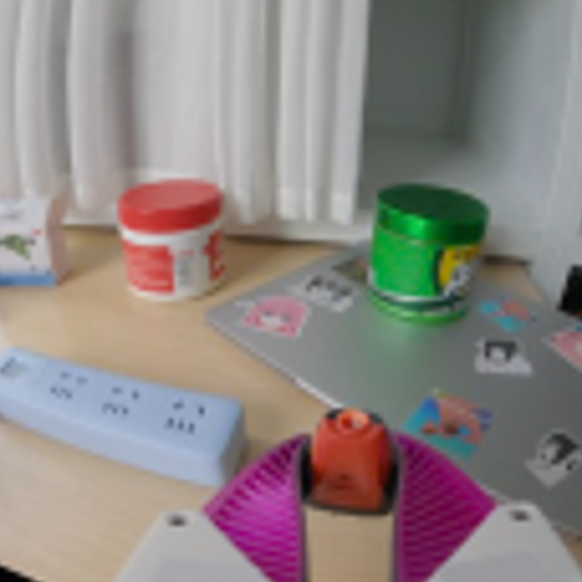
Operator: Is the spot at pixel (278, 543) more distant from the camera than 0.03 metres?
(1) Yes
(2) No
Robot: (1)
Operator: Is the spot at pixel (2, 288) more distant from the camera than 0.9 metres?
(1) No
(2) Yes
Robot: (1)
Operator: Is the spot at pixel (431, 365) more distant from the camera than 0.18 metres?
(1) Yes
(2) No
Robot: (1)
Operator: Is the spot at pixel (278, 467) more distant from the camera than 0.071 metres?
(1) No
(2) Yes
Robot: (2)
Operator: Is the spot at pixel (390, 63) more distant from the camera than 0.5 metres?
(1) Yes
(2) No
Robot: (1)
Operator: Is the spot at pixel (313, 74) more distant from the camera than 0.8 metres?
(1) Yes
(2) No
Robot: (2)
